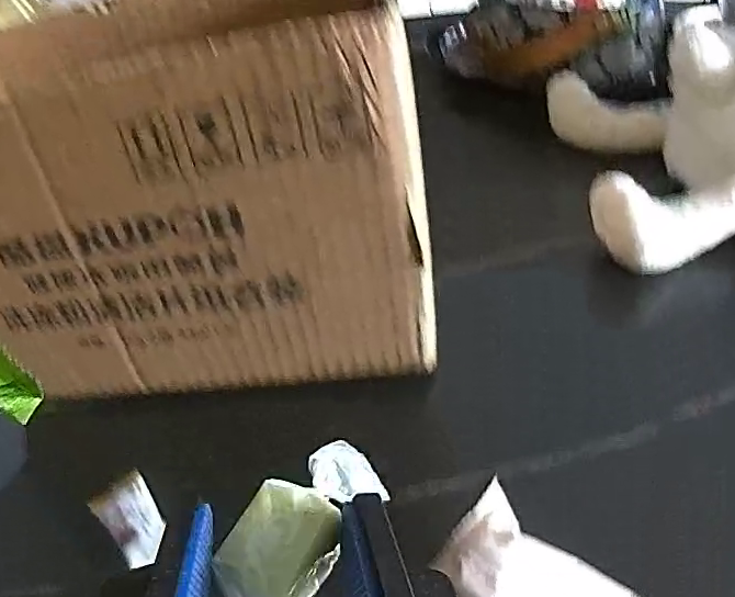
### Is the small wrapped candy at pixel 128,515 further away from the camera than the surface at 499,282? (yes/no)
No.

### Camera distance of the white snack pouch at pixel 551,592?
That's 18.8 cm.

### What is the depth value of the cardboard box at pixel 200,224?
That's 23.3 cm.

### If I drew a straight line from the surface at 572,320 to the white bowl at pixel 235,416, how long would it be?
No white bowl in view, so I can't say.

